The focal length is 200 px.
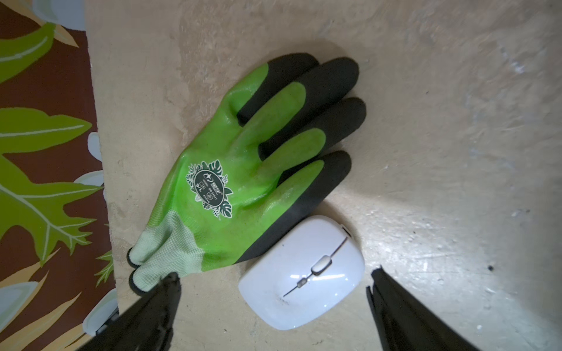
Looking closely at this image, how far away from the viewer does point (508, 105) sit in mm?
102

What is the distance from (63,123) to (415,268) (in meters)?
0.361

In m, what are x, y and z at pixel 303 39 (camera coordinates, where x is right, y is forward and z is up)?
(0.015, 0.125, 0.079)

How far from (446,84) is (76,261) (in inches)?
16.25

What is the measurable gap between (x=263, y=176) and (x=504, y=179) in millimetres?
138

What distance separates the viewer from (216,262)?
0.567 feet

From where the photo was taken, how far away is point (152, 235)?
0.552ft

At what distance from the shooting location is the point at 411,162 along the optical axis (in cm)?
12.2

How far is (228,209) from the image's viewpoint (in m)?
0.149

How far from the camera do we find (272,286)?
149 millimetres

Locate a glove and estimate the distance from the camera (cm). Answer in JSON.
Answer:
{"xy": [243, 152], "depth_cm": 13.2}

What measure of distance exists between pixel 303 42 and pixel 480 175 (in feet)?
0.419

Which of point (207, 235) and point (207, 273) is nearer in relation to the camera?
point (207, 235)

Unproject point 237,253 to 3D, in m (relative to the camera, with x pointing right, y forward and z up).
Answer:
(-0.034, 0.161, -0.062)

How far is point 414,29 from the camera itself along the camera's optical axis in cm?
10.7

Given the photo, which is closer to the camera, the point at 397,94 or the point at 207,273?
the point at 397,94

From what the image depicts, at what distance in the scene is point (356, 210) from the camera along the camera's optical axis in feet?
0.458

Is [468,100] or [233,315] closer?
[468,100]
